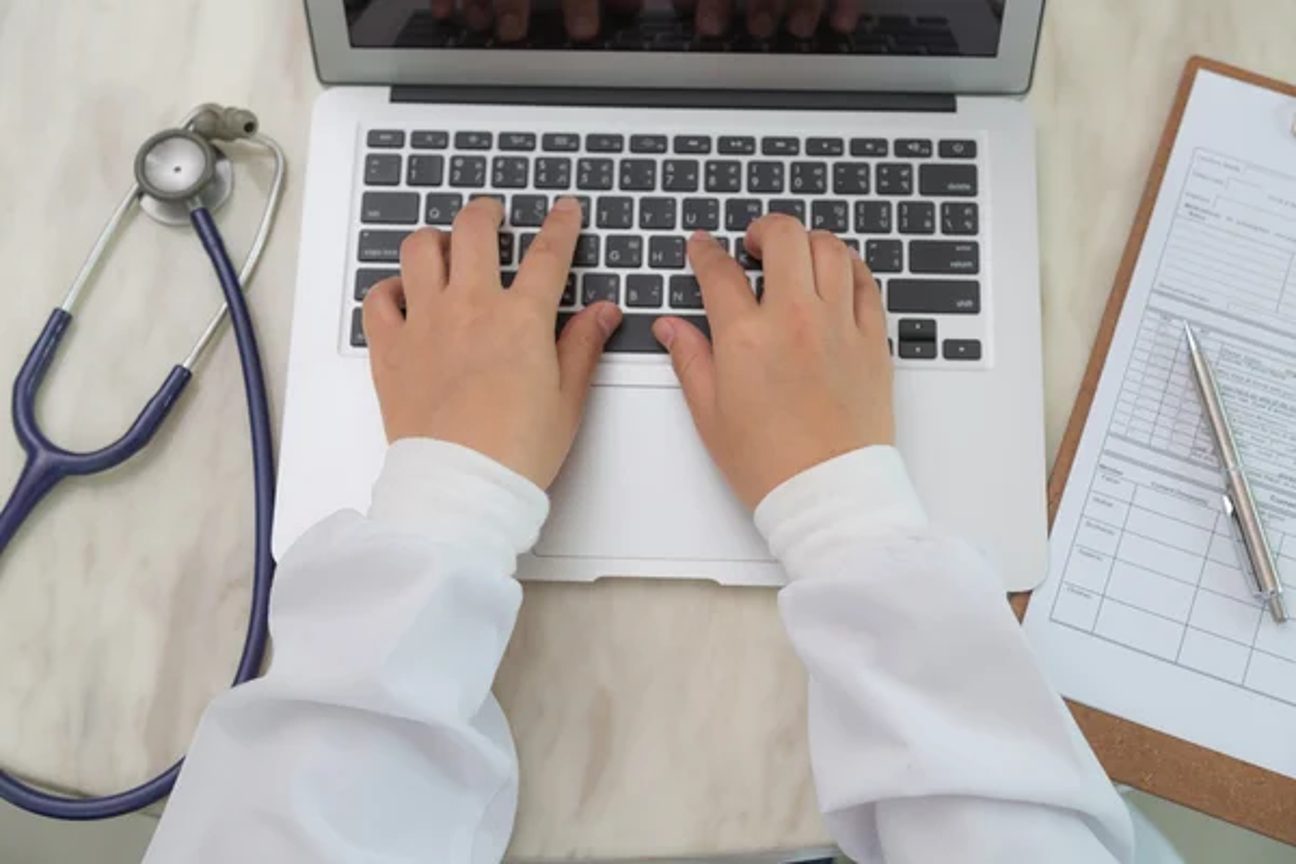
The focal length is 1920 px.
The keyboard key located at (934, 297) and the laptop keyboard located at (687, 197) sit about 11.6 centimetres from each other.
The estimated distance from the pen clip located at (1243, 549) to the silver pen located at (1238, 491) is 2.5 centimetres.
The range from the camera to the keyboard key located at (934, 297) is 83.4 centimetres.
